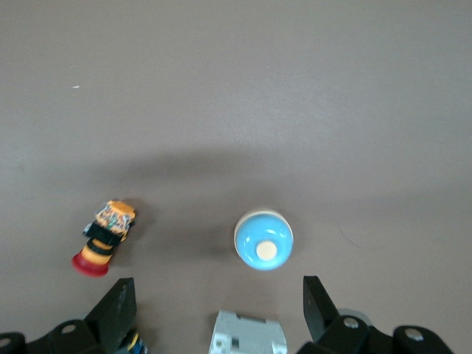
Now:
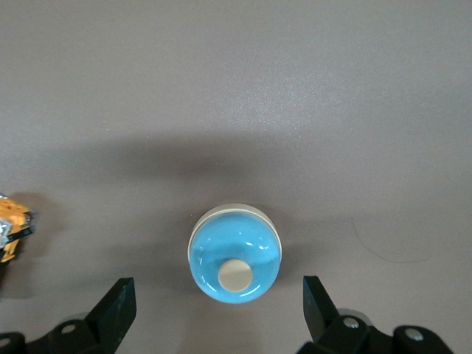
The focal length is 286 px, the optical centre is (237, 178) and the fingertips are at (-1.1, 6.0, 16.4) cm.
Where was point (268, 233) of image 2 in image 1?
[285, 227]
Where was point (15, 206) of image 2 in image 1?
[127, 206]
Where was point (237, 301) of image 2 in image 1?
[266, 268]
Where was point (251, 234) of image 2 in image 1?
[275, 227]
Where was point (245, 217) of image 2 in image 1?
[271, 216]
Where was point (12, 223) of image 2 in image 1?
[130, 217]
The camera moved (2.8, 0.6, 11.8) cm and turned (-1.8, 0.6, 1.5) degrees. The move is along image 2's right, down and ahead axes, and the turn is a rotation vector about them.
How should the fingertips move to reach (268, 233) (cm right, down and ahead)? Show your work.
Same point in image 1: (285, 227)
Lens distortion: small, but the parallax is too slight for a reliable depth
Estimated depth ≈ 18.1 cm
Right of the camera = (x - centre x) · depth / focal length = (268 - 237) · 18.1 / 286 = 2.0 cm
Down from the camera = (y - centre y) · depth / focal length = (233 - 178) · 18.1 / 286 = 3.5 cm
Offset = (right, down, depth) - fingertips = (2.0, 3.5, 18.1) - (-1.1, 6.0, 16.4) = (3.1, -2.5, 1.7) cm
Would the fingertips close on that exact spot? no
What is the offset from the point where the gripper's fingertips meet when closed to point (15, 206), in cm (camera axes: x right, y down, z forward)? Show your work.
Same point in image 1: (127, 206)
Lens distortion: small
With the camera's turn undone = (127, 206) rotated by (1.8, -0.6, -1.5) degrees = (125, 200)
Shift in x = 125 - 15 = 110 px
Pixels from centre = 125 - 237 = -112 px
Depth = (focal length · move right - pixels from centre · move ahead) / shift = (286 · 2.8 - (-112) · 11.8) / 110 = (800.8 - (-1321.6)) / 110 = 2122.4 / 110 = 19.3 cm
Right of the camera ≈ -15.2 cm
Down from the camera ≈ 1.9 cm
Offset = (right, down, depth) - fingertips = (-15.2, 1.9, 19.3) - (-1.1, 6.0, 16.4) = (-14.1, -4.1, 2.9) cm
Would the fingertips close on that exact spot? no
